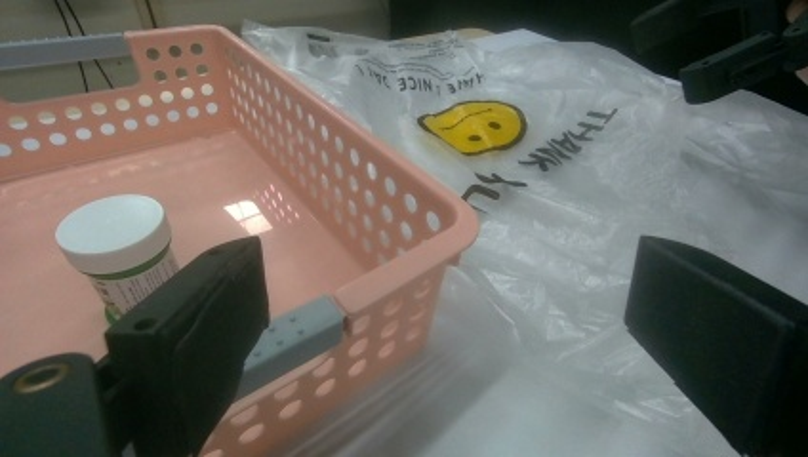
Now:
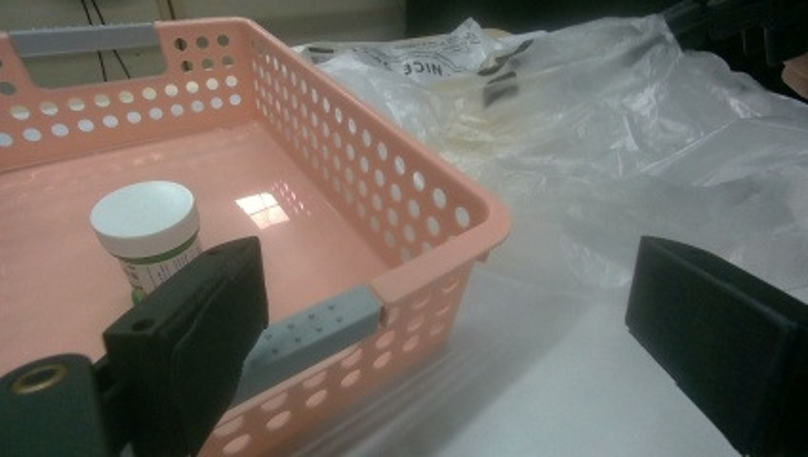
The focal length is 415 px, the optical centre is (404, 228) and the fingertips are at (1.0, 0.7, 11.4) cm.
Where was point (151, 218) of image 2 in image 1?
[119, 234]
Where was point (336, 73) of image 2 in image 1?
[309, 78]
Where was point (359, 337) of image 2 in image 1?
[323, 348]
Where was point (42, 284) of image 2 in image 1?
[14, 302]
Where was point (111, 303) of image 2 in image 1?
[85, 319]
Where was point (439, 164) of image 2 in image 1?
[408, 170]
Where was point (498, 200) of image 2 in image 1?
[465, 204]
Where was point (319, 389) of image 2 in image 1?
[292, 399]
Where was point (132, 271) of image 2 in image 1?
[102, 287]
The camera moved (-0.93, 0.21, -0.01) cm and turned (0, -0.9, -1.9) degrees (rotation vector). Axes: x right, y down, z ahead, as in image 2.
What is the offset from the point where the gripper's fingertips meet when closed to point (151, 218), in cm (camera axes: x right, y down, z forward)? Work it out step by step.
In image 1: (119, 234)
Lens distortion: small
Without the rotation = (119, 234) rotated by (0, 0.9, 1.9) degrees = (128, 225)
Disparity in x = 128 - 151 = -23 px
Pixels from centre = 128 - 404 = -276 px
Depth = (focal length * move right - pixels from centre * move ahead) / disparity = (415 * (-0.93) - (-276) * (-0.01)) / (-23) = (-385.95 - 2.76) / (-23) = -388.71 / (-23) = 16.9 cm
Right of the camera = (x - centre x) * depth / focal length = (151 - 404) * 16.9 / 415 = -10.3 cm
Down from the camera = (y - centre y) * depth / focal length = (218 - 228) * 16.9 / 415 = -0.4 cm
From the fingertips = (right, down, depth) - fingertips = (-10.3, -0.4, 16.9) - (1.0, 0.7, 11.4) = (-11.3, -1.1, 5.5) cm
Between the fingers? no
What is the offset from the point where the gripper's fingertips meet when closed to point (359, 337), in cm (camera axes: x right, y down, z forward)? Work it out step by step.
In image 1: (323, 348)
Lens distortion: small
Without the rotation = (323, 348) rotated by (0, 0.9, 1.9) degrees = (326, 345)
Disparity in x = 326 - 359 = -33 px
Pixels from centre = 326 - 404 = -78 px
Depth = (focal length * move right - pixels from centre * move ahead) / disparity = (415 * (-0.93) - (-78) * (-0.01)) / (-33) = (-385.95 - 0.78) / (-33) = -386.73 / (-33) = 11.7 cm
Right of the camera = (x - centre x) * depth / focal length = (359 - 404) * 11.7 / 415 = -1.3 cm
Down from the camera = (y - centre y) * depth / focal length = (337 - 228) * 11.7 / 415 = 3.1 cm
From the fingertips = (right, down, depth) - fingertips = (-1.3, 3.1, 11.7) - (1.0, 0.7, 11.4) = (-2.3, 2.4, 0.3) cm
Between the fingers? no
